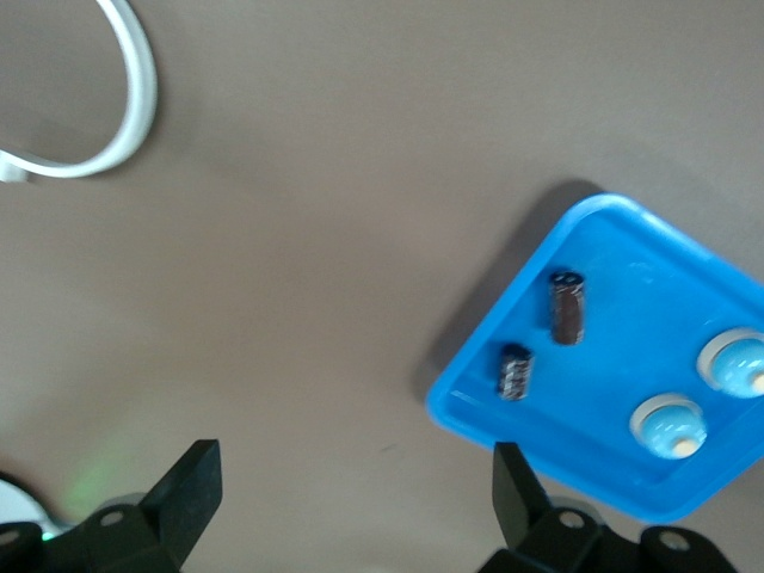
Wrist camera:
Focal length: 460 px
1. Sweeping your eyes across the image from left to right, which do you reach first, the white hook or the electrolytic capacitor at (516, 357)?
The white hook
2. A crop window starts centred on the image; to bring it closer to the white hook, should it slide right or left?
Left
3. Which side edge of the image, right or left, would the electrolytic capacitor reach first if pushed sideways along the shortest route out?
Right
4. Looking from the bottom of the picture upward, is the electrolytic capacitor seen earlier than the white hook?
Yes
